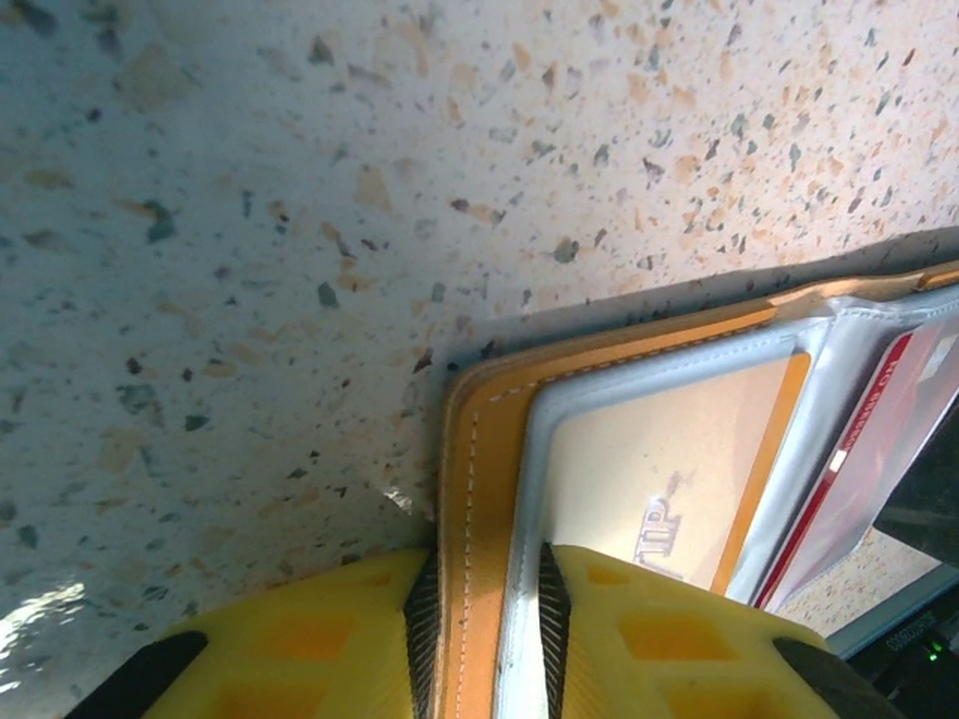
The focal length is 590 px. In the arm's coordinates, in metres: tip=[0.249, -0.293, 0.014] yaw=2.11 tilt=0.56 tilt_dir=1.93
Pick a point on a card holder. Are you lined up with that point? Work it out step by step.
Card holder: pixel (477, 433)
Spot straight below the gripper: (487, 572)
Error right in the image ≈ -0.002 m
Error up in the image ≈ 0.032 m
Image right, in the arm's axes = (cos(yaw), sin(yaw)) = (cos(2.11), sin(2.11)) = (-0.513, 0.858)
Image up, in the arm's axes = (-sin(yaw), cos(yaw)) = (-0.858, -0.513)
Move = error right × image right + error up × image up = -0.002 × (-0.513, 0.858) + 0.032 × (-0.858, -0.513) = (-0.026, -0.018) m
Goal = tip + move = (0.249, -0.293) + (-0.026, -0.018) = (0.223, -0.311) m
Length of the move = √((-0.026)² + (-0.018)²) = 0.032 m
Lined up (within 0.02 m)? 0.032 ≥ 0.02, so no
